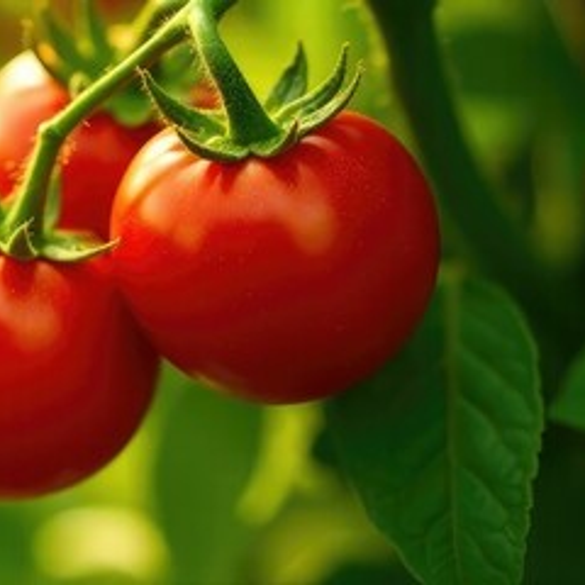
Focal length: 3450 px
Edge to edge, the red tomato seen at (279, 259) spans six centimetres.
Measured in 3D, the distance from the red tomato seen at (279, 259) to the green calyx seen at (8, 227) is six centimetres.
